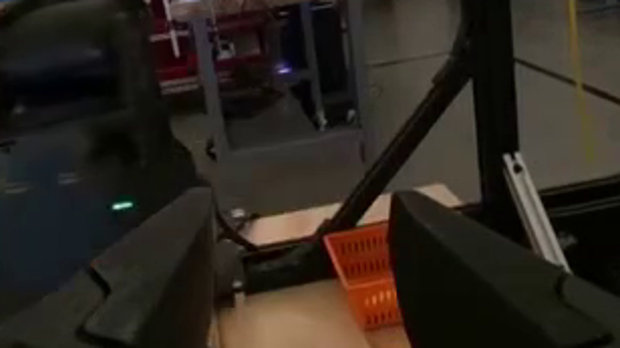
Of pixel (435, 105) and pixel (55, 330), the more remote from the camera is pixel (435, 105).
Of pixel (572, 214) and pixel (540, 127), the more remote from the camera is pixel (540, 127).
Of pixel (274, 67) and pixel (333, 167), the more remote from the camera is pixel (274, 67).
